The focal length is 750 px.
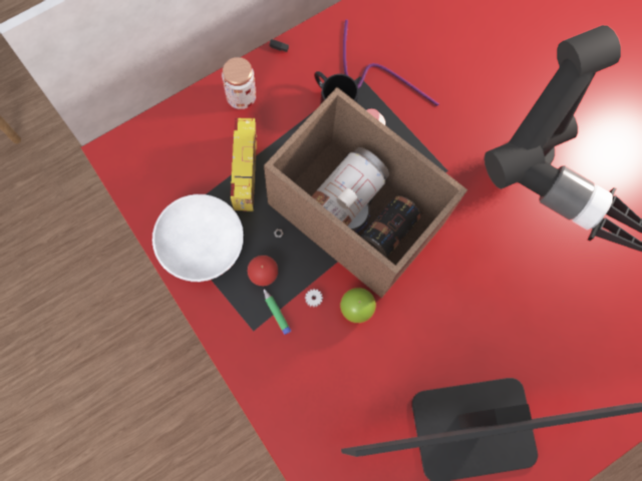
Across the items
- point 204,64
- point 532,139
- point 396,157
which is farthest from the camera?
point 204,64

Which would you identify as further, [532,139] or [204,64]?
[204,64]

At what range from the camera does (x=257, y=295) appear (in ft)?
4.857

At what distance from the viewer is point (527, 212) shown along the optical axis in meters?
1.545

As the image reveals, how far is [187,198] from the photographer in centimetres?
147.8

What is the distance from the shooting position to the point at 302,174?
154.6 centimetres

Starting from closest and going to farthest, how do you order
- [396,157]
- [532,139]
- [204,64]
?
[532,139] < [396,157] < [204,64]

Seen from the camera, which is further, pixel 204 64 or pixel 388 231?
pixel 204 64

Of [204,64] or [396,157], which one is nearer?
[396,157]

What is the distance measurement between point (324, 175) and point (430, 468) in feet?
2.007

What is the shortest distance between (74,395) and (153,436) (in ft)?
0.894

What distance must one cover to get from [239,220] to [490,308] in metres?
0.526

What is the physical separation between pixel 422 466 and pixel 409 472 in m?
0.027

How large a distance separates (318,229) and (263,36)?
890 millimetres

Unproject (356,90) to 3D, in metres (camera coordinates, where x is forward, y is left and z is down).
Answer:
(1.529, -0.073, -0.306)

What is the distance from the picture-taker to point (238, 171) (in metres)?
1.455

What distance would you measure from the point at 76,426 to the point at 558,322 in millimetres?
1471

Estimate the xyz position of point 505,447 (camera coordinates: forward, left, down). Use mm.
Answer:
(1412, -347, 390)

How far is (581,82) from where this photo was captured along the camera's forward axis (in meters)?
1.210

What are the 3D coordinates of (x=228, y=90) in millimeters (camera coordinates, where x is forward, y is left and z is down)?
(1512, 187, -303)

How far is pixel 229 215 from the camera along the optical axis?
1491 mm

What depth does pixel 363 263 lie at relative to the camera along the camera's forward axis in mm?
1371

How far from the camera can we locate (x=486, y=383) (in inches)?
56.77
